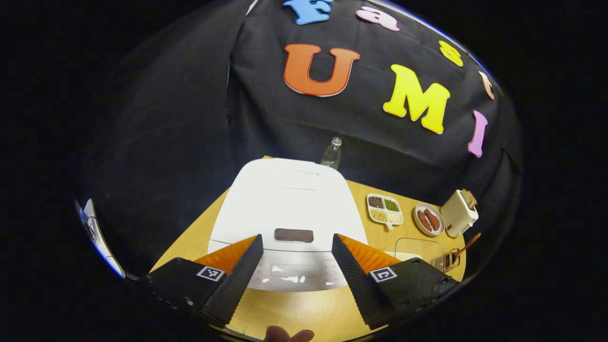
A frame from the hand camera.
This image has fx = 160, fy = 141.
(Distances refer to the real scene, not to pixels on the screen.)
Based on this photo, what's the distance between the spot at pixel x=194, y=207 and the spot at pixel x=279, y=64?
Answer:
Approx. 83.7 centimeters.
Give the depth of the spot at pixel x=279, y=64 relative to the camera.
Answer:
Approx. 46.7 centimeters.
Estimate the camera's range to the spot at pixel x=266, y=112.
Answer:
Approx. 57.7 centimeters.
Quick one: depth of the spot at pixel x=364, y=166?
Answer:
Approx. 62.7 centimeters.
